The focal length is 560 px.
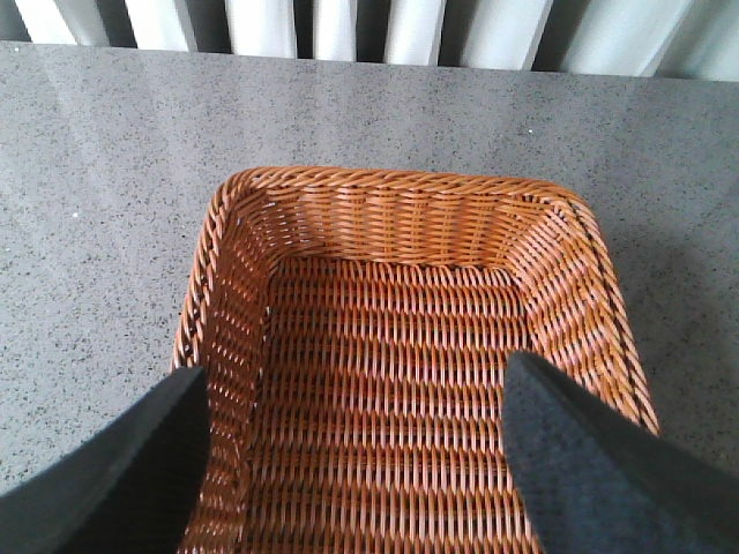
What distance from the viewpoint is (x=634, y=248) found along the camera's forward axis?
439mm

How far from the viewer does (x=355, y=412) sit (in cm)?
33.5

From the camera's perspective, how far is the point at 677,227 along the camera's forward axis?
45.6 centimetres

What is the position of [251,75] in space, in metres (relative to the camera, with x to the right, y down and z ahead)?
(-0.110, -0.162, 0.525)

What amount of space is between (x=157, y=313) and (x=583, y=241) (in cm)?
27.7

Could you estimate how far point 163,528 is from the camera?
87mm

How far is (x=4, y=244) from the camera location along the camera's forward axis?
0.399 metres

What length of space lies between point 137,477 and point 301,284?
305mm

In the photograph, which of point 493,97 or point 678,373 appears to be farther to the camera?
point 493,97

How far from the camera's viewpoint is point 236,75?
523 millimetres

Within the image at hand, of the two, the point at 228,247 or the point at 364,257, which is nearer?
the point at 228,247

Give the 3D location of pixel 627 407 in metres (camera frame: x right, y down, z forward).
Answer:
(0.132, 0.080, 0.293)

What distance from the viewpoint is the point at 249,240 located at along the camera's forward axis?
1.217 ft

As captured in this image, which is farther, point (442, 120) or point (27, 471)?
point (442, 120)

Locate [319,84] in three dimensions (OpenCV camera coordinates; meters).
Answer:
(-0.047, -0.154, 0.525)

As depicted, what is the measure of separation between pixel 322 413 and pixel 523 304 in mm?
153

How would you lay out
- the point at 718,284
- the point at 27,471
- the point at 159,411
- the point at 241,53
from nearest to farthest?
the point at 159,411 → the point at 27,471 → the point at 718,284 → the point at 241,53

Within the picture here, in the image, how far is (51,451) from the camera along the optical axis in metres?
0.321

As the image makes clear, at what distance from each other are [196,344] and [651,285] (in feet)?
1.061

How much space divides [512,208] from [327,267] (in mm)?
131

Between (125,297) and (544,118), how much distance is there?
0.387m

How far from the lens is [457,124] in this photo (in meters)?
0.509

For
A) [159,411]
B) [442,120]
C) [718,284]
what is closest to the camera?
[159,411]
